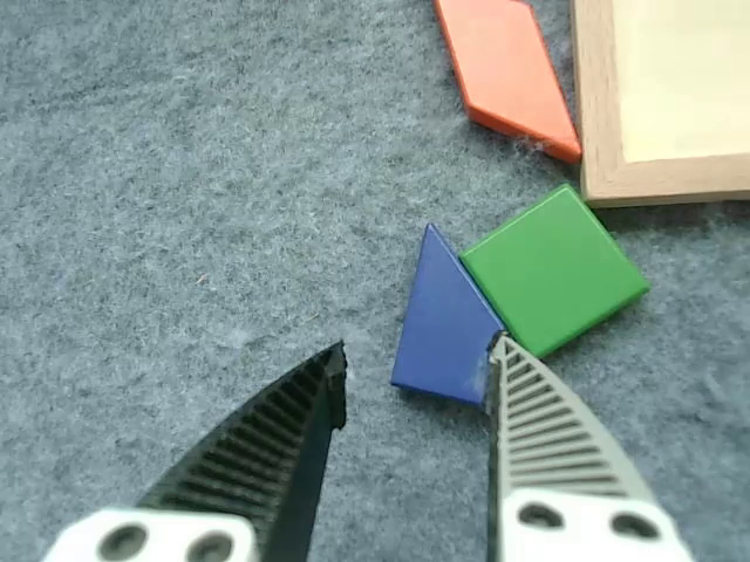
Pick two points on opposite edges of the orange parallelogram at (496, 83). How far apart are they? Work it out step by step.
Real size ~ 2.6 cm
Endpoints: (461, 96), (552, 65)
Apparent size = sqrt((552 - 461)**2 + (96 - 65)**2) = 96 px
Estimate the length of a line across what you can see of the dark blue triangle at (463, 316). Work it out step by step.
Real size ~ 2.6 cm
Endpoints: (408, 304), (504, 326)
Apparent size = sqrt((504 - 408)**2 + (326 - 304)**2) = 98 px
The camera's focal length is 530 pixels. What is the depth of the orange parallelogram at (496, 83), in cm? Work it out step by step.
Depth = focal length * real size / apparent size = 530 * 2.6 / 96 = 14.4 cm
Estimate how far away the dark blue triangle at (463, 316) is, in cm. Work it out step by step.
Depth = focal length * real size / apparent size = 530 * 2.6 / 98 = 14.1 cm
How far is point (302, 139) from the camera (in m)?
0.173
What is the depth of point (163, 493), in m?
0.081
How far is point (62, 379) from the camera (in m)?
0.180
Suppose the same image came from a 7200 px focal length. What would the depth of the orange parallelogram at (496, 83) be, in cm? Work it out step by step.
Depth = focal length * real size / apparent size = 7200 * 2.6 / 96 = 195.0 cm
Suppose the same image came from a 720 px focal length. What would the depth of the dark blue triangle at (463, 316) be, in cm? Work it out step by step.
Depth = focal length * real size / apparent size = 720 * 2.6 / 98 = 19.1 cm
